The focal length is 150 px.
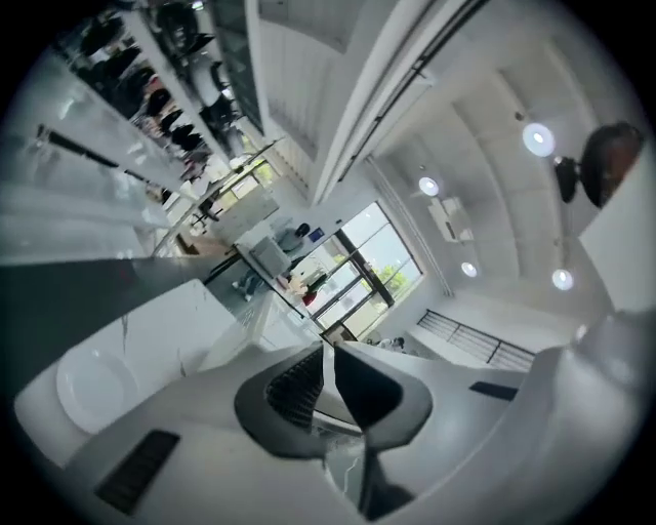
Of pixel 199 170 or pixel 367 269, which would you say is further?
pixel 367 269

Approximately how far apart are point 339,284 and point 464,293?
195.12 inches

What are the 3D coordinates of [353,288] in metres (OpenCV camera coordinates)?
(0.946, 0.834, 5.396)

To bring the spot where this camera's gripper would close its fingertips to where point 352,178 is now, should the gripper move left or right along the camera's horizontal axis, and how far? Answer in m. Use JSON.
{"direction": "right", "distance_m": 0.867}

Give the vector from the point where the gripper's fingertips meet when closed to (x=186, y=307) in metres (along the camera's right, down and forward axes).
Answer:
(-0.472, 0.086, 0.291)

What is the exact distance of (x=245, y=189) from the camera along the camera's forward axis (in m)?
4.430

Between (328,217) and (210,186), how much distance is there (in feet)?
11.187

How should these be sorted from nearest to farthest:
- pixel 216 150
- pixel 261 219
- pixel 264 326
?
pixel 264 326
pixel 216 150
pixel 261 219

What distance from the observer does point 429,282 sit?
5.561m

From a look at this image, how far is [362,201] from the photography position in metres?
5.001

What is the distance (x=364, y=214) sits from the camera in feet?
17.128

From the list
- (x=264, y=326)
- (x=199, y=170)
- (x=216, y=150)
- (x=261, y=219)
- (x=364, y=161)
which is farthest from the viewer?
(x=364, y=161)

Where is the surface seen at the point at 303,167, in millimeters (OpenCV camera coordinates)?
(-605, -2638, 3770)

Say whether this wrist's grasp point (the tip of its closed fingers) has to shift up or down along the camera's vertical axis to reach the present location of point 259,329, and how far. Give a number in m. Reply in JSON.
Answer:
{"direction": "down", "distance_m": 0.056}

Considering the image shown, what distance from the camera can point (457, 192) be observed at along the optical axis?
3.624 m

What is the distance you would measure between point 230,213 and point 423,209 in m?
6.431

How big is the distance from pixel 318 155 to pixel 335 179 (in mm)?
1059

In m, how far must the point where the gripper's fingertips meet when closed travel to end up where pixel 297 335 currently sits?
0.305

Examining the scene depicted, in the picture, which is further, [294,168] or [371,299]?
[371,299]

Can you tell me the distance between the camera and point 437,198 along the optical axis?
383.7 centimetres

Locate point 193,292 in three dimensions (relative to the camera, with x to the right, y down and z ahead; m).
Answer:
(-0.504, 0.105, 0.478)

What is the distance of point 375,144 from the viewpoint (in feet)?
12.565

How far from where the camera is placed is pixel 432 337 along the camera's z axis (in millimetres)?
4534

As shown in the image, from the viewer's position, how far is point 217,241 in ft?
11.829

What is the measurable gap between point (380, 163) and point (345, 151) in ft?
11.502

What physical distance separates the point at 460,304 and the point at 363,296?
3785 mm
